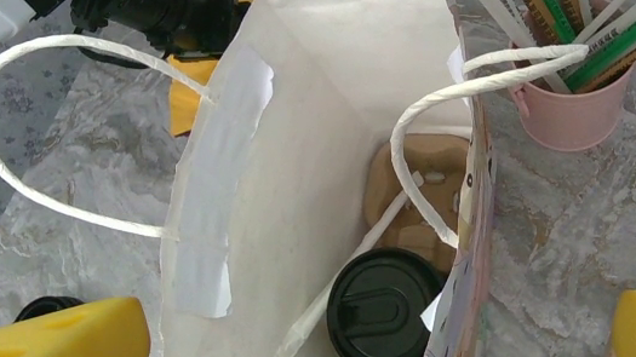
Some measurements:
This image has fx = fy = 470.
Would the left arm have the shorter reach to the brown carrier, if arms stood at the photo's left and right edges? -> No.
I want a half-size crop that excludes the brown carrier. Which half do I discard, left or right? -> Right.
